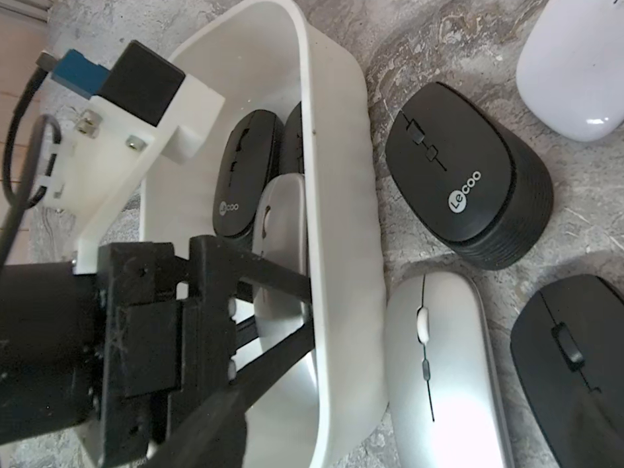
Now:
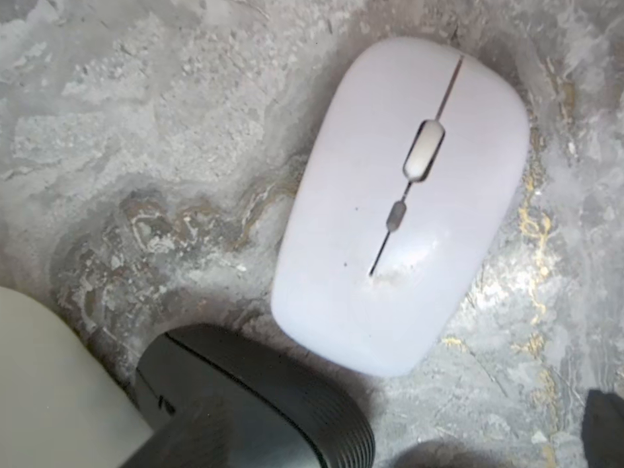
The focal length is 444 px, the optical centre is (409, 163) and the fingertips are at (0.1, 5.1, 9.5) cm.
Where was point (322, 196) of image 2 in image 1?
out of view
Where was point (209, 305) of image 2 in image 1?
[463, 86]
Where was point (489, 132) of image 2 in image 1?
out of view
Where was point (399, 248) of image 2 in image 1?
out of view
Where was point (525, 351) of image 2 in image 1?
out of view
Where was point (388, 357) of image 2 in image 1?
[599, 101]
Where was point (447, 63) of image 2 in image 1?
out of view
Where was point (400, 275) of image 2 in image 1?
out of view
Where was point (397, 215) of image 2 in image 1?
out of view
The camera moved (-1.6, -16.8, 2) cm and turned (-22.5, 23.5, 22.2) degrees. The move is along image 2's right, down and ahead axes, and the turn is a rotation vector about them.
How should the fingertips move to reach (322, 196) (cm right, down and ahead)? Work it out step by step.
Same point in image 1: out of view, so can't triangulate
Estimated depth ≈ 12.6 cm
Right of the camera = (x - centre x) · depth / focal length = (322 - 409) · 12.6 / 444 = -2.5 cm
Down from the camera = (y - centre y) · depth / focal length = (196 - 163) · 12.6 / 444 = 0.9 cm
Offset = (right, down, depth) - fingertips = (-2.5, 0.9, 12.6) - (0.1, 5.1, 9.5) = (-2.6, -4.2, 3.1) cm
Between the fingers? no
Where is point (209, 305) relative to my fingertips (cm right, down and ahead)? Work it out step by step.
Same point in image 1: (463, 86)
Lens distortion: small
With the camera's turn undone = (463, 86) rotated by (22.5, -23.5, -22.2) degrees = (190, -105)
Shift in y = -105 - 305 = -410 px
Pixels from centre = -105 - 163 = -268 px
Depth = (focal length · move down - pixels from centre · move ahead) / shift = (444 · (-16.8) - (-268) · 2) / (-410) = (-7459.2 - (-536)) / (-410) = -6923.2 / (-410) = 16.9 cm
Right of the camera ≈ -7.6 cm
Down from the camera ≈ 5.0 cm
Offset = (right, down, depth) - fingertips = (-7.6, 5.0, 16.9) - (0.1, 5.1, 9.5) = (-7.7, -0.1, 7.4) cm
Between the fingers? no
